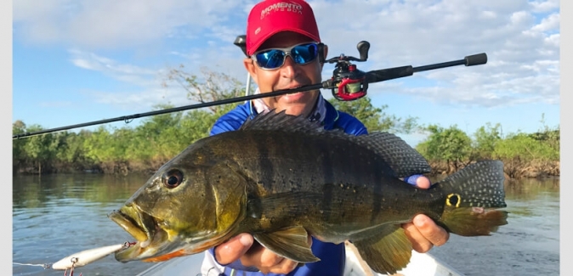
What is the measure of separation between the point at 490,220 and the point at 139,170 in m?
46.1

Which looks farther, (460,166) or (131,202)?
(460,166)

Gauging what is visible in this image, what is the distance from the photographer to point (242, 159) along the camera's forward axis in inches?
79.2

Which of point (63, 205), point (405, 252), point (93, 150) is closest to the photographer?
point (405, 252)

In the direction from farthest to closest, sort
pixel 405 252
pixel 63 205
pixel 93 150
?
pixel 93 150
pixel 63 205
pixel 405 252

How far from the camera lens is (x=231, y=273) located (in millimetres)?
3186

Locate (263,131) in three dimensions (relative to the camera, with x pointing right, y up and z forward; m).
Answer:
(-0.12, 0.03, 2.16)

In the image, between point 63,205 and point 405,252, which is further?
point 63,205

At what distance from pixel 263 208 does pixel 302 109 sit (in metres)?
1.61

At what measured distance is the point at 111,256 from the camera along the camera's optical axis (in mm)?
12664

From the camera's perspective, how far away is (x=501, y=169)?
231cm

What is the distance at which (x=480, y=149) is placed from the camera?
3556 centimetres

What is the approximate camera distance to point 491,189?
225 cm

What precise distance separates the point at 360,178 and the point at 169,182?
0.93 metres

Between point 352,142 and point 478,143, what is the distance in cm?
3714

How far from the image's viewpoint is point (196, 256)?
625 cm

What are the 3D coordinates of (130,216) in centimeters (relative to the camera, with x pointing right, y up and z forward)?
(-69, -35, 186)

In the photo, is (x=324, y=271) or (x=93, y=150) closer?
(x=324, y=271)

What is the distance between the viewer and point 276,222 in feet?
6.39

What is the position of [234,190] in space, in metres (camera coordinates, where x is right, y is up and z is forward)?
(-0.24, -0.24, 1.93)

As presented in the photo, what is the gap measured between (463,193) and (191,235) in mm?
1422

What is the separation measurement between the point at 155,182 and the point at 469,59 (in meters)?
2.66

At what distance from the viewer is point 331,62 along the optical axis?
3410 mm
